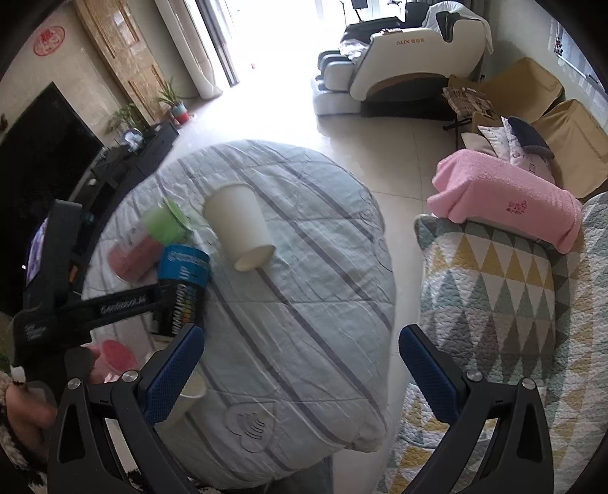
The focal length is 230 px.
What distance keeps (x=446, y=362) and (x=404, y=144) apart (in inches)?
60.65

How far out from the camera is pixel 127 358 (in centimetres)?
24.2

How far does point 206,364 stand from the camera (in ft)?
0.785

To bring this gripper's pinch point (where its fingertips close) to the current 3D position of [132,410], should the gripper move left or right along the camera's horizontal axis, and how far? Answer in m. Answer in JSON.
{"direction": "left", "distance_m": 0.052}

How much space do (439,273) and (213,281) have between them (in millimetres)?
608

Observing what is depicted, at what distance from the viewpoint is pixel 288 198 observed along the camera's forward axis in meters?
0.309

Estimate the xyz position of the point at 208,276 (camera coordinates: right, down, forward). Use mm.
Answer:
(-117, 20, 286)

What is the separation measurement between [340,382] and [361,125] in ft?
5.290

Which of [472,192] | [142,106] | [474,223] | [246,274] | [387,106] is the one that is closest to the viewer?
[246,274]

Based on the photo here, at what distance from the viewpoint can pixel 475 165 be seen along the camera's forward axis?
465mm

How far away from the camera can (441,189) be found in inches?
24.84

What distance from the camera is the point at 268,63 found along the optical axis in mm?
2230

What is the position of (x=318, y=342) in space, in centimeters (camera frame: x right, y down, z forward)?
(2.0, 8.5, 23.1)

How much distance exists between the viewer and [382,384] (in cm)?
21.8

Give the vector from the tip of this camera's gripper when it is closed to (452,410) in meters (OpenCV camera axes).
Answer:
(0.052, 0.016, -0.073)

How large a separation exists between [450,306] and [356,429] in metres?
0.485

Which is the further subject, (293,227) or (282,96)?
(282,96)

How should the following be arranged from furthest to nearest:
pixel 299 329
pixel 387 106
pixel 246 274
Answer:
pixel 387 106 > pixel 246 274 > pixel 299 329

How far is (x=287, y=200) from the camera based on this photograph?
1.012 ft

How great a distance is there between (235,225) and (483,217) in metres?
0.691

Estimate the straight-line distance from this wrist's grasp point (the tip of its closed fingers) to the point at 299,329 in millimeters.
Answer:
117

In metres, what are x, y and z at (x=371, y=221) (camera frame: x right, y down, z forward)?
(0.091, -0.050, 0.285)

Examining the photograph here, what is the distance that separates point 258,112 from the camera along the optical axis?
163.6cm

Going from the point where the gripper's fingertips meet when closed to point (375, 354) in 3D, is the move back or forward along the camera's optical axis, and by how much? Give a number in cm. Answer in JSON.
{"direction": "forward", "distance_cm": 9.1}

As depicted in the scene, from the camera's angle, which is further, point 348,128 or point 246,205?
point 348,128
